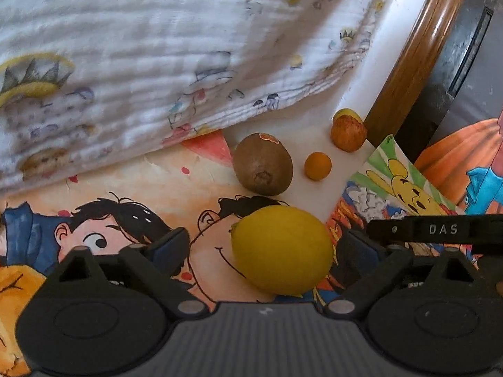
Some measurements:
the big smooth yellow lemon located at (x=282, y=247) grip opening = 5.9 centimeters
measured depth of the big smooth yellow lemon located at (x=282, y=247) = 13.2 centimeters
